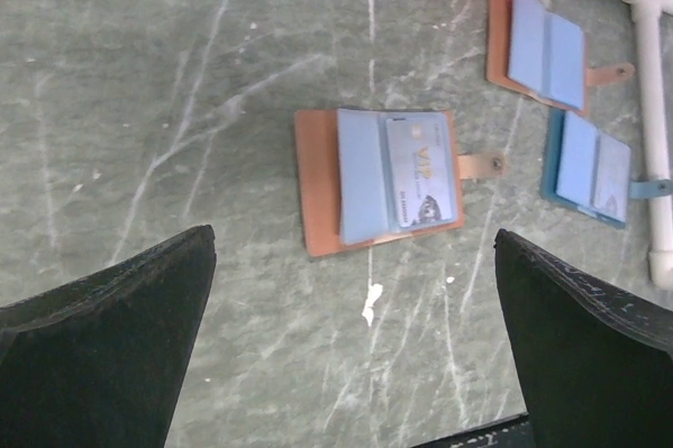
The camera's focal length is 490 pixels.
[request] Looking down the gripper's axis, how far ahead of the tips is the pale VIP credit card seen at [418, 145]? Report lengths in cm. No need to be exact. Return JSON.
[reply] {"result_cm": 20}
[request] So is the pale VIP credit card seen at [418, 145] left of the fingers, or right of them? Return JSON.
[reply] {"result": "right"}
